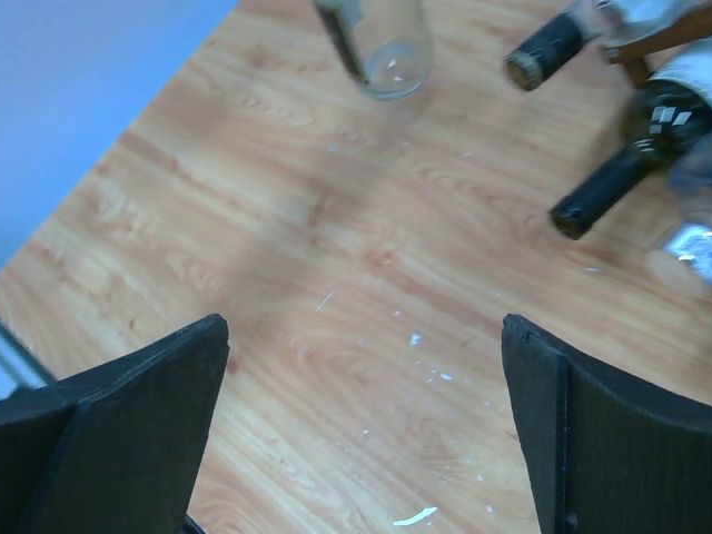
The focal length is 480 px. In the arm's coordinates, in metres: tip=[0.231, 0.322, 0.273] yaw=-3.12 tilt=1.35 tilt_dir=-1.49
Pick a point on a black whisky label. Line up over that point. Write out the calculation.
Black whisky label: at (346, 39)
Spot straight below the gripper: (455, 438)
Error right in the picture ≈ -0.046 m
Error up in the picture ≈ 0.266 m
Picture right, in the arm's axes = (cos(yaw), sin(yaw)) = (cos(-3.12), sin(-3.12)) = (-1.000, -0.022)
Picture up, in the arm's axes = (-sin(yaw), cos(yaw)) = (0.022, -1.000)
Move = error right × picture right + error up × picture up = -0.046 × (-1.000, -0.022) + 0.266 × (0.022, -1.000) = (0.052, -0.265) m
Target = tip + move = (0.231, 0.322) + (0.052, -0.265) = (0.283, 0.057) m
Length of the move = √(0.052² + (-0.265)²) = 0.270 m
Lined up to begin with (within 0.02 m)? 0.270 ≥ 0.02, so no
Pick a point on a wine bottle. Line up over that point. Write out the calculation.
Wine bottle: at (579, 25)
Spot straight below the gripper: (455, 438)
Error right in the picture ≈ 0.112 m
Error up in the picture ≈ 0.224 m
Picture right, in the arm's axes = (cos(yaw), sin(yaw)) = (cos(-3.12), sin(-3.12)) = (-1.000, -0.022)
Picture up, in the arm's axes = (-sin(yaw), cos(yaw)) = (0.022, -1.000)
Move = error right × picture right + error up × picture up = 0.112 × (-1.000, -0.022) + 0.224 × (0.022, -1.000) = (-0.107, -0.226) m
Target = tip + move = (0.231, 0.322) + (-0.107, -0.226) = (0.124, 0.096) m
Length of the move = √((-0.107)² + (-0.226)²) = 0.250 m
Lined up to begin with (within 0.02 m)? 0.250 ≥ 0.02, so no
